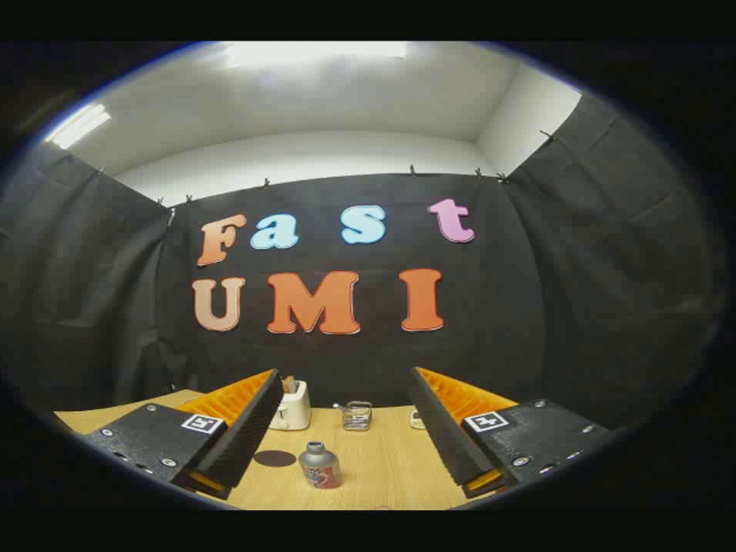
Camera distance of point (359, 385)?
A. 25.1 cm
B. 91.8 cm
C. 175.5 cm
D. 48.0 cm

B. 91.8 cm

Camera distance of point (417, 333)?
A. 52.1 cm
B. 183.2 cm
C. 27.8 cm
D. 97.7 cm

D. 97.7 cm

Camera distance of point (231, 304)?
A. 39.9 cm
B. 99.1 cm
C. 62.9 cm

B. 99.1 cm

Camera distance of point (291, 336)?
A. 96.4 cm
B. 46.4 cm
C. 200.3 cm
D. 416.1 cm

A. 96.4 cm

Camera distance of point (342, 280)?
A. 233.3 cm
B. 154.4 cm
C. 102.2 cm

C. 102.2 cm

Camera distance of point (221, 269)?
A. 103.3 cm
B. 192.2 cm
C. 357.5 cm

A. 103.3 cm

